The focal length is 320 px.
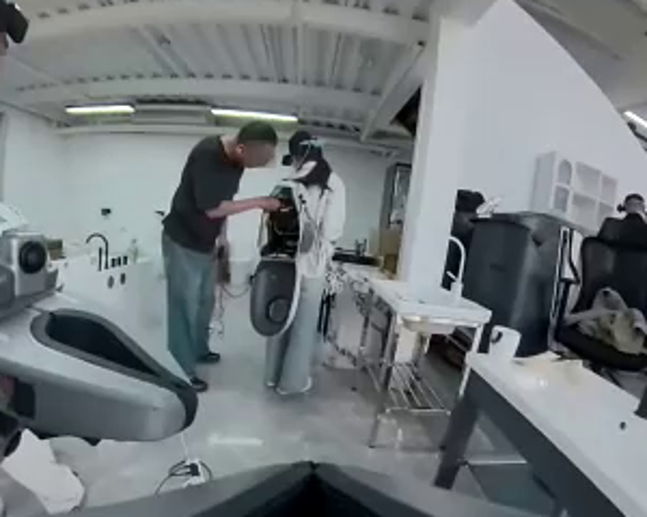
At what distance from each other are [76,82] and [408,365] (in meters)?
5.465

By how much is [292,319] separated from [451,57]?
205.2 centimetres

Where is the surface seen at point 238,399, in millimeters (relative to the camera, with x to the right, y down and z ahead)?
(-526, 856, 1831)

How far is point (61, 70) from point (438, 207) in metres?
4.797

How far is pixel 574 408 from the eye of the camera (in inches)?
23.56

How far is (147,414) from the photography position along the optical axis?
0.401ft

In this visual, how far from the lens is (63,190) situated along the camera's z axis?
501.4 cm

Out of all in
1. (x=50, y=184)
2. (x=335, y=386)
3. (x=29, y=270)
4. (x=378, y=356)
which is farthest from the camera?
(x=50, y=184)

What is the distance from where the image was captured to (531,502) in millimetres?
680

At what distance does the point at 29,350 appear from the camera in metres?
0.112

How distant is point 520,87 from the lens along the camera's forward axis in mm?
2930

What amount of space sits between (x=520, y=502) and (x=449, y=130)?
208.8cm

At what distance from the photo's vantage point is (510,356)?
31.37 inches

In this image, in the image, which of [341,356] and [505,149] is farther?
[505,149]

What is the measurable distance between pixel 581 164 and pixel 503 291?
2.258 m

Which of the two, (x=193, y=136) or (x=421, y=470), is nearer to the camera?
(x=421, y=470)

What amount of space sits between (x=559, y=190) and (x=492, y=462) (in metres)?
3.018

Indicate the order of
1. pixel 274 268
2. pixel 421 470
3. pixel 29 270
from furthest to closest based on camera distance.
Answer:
pixel 274 268, pixel 421 470, pixel 29 270

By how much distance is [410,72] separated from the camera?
2.890 m

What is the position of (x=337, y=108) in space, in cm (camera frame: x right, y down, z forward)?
(19.9, -212.2, 450.5)

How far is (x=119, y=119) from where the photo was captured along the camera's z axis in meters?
4.803

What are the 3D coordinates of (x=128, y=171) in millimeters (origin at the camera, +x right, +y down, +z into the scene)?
(-3336, -1591, 5155)

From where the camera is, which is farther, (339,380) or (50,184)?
(50,184)
